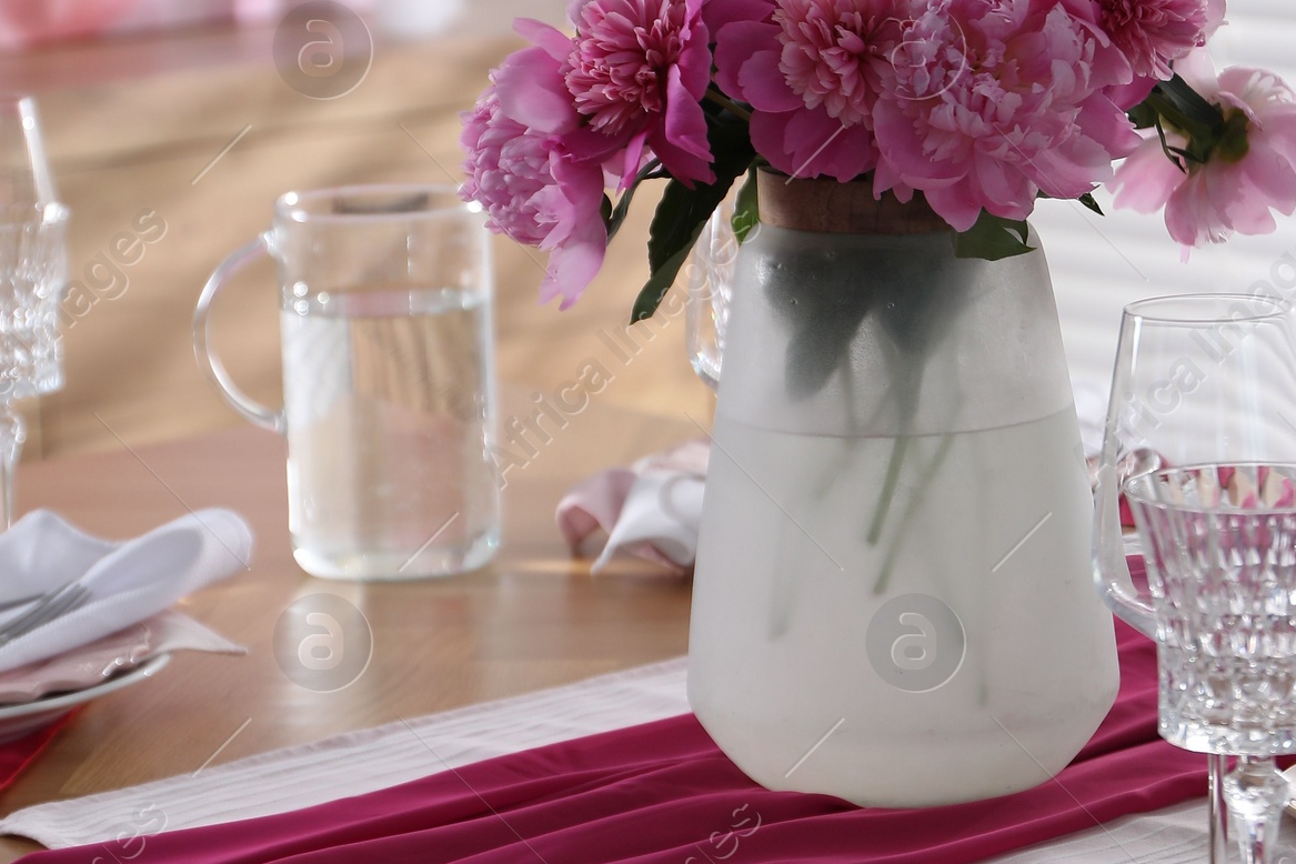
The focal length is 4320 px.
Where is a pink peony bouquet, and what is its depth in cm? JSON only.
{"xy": [881, 60], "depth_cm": 154.6}
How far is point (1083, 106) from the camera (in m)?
1.56
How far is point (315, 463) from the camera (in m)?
2.07
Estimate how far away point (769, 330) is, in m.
1.63
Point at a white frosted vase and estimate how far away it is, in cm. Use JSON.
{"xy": [896, 515], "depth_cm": 161.2}
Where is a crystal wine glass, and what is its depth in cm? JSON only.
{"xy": [1197, 422], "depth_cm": 148.4}
